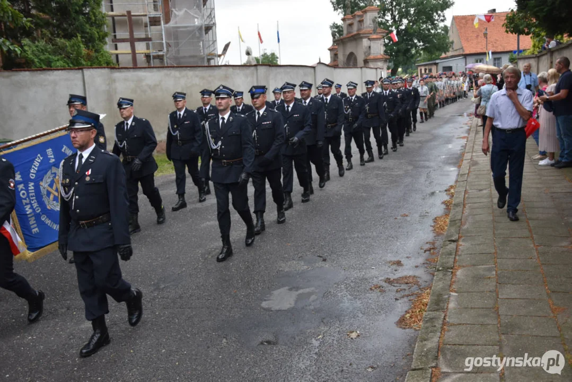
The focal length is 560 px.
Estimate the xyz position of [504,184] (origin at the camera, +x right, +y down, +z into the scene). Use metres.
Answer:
(2.93, -0.08, 7.56)

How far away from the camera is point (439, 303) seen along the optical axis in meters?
4.81

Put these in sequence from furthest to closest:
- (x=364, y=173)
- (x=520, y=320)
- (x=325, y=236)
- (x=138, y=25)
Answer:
(x=138, y=25), (x=364, y=173), (x=325, y=236), (x=520, y=320)

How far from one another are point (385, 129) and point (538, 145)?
3.82 metres

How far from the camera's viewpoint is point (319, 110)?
34.1 ft

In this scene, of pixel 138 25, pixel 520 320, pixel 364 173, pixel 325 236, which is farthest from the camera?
pixel 138 25

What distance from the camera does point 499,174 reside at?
7.43 m

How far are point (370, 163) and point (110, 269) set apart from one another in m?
9.92

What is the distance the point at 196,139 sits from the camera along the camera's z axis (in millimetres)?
10250

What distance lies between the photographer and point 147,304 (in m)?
5.58

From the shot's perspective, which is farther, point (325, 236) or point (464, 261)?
point (325, 236)

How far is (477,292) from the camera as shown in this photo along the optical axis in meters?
4.95

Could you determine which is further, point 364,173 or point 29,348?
point 364,173

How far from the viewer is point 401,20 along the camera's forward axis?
6775cm

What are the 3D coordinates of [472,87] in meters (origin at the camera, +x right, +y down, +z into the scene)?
(16.77, -9.29, 50.88)

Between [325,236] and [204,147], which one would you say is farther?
[204,147]

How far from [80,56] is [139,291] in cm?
1910

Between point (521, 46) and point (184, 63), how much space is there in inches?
2099

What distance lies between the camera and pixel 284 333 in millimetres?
4742

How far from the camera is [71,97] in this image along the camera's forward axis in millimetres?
7855

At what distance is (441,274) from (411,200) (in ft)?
13.4

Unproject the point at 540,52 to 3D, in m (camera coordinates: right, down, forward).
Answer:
(7.23, -3.92, 16.03)

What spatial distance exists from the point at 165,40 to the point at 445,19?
142 feet
